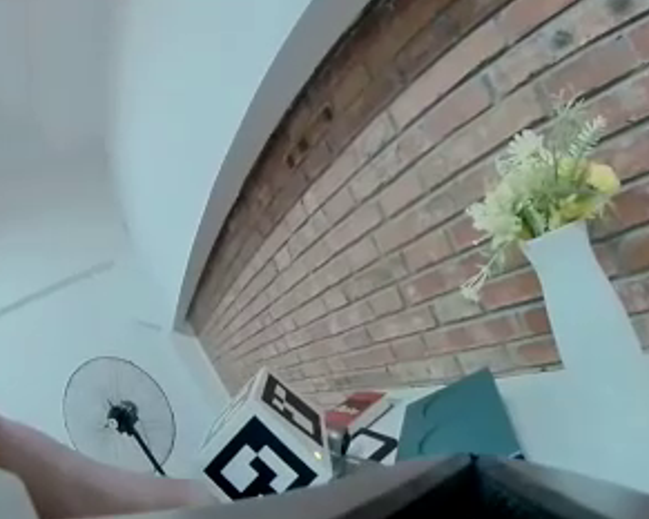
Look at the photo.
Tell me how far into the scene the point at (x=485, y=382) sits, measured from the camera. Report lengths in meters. 0.426 m
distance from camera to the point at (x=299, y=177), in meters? 0.871 m
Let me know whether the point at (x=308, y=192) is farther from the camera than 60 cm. yes
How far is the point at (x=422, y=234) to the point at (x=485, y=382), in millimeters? 288 mm
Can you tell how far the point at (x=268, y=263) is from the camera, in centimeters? 118.1 cm
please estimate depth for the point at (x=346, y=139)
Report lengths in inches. 27.2 in
